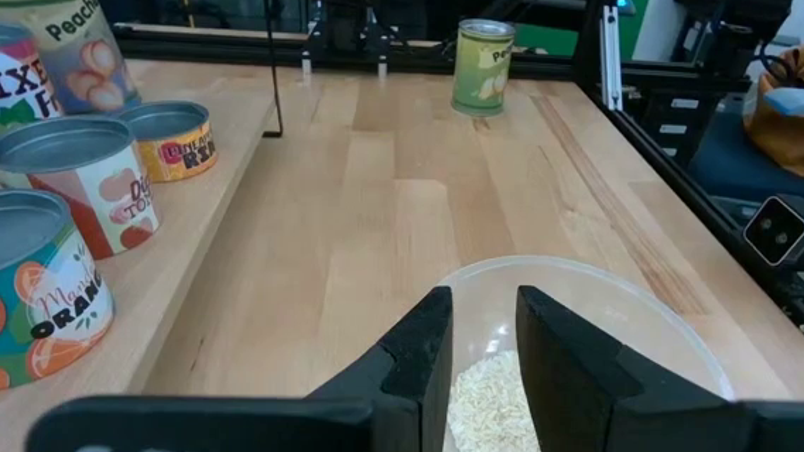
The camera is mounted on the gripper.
delta to the mixed-fruit can at (19, 100) (gripper frame):
Left 27.0 cm; up 3.1 cm; forward 19.0 cm
the white bowl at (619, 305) along-axis offset from the jaw tips:
13.7 cm
the tomato can at (69, 156) ahead of fingertips along the gripper's axis:
13.6 cm
